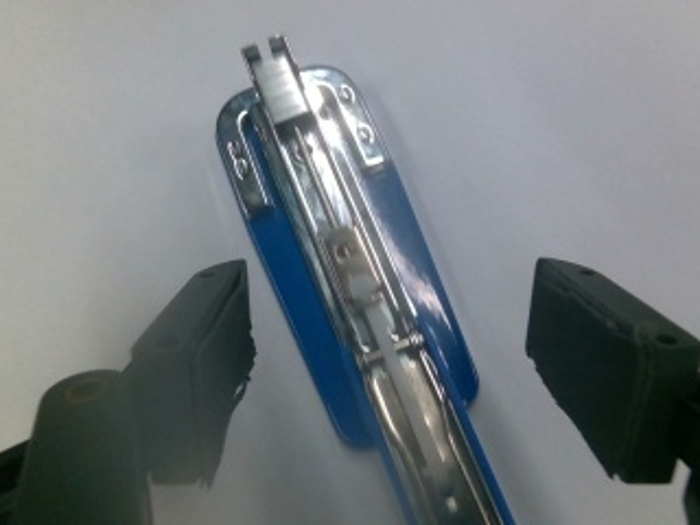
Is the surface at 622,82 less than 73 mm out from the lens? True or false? False
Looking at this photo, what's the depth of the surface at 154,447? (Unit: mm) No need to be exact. 68 mm
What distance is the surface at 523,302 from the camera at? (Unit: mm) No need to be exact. 163 mm
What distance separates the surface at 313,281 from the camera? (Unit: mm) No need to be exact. 151 mm
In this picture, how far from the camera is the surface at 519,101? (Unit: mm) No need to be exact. 183 mm
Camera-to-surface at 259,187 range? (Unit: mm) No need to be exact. 163 mm
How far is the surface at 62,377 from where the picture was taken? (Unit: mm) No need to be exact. 165 mm
